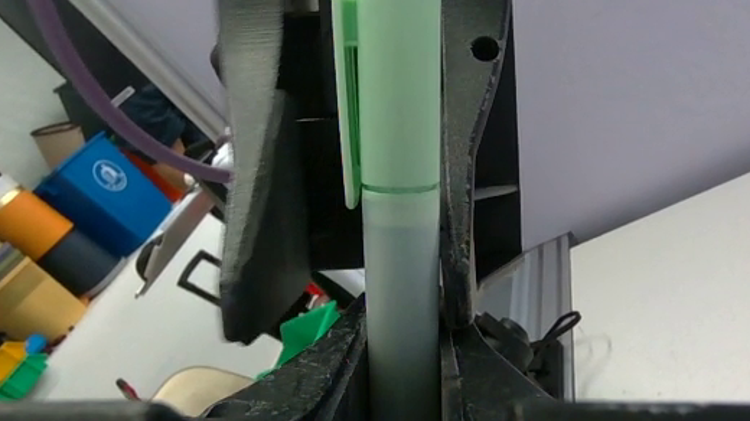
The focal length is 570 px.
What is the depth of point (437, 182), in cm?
10.4
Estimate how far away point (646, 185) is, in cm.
74.4
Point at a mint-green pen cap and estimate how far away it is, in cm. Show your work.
Position in the image: (387, 26)
Edge pixels: (336, 74), (439, 74)
Size in the image = 439 - 336 = 103 px
True size: about 1.8 cm
Distance = focal length * true size / size in the image = 570 * 1.8 / 103 = 10.0 cm
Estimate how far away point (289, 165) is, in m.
0.154
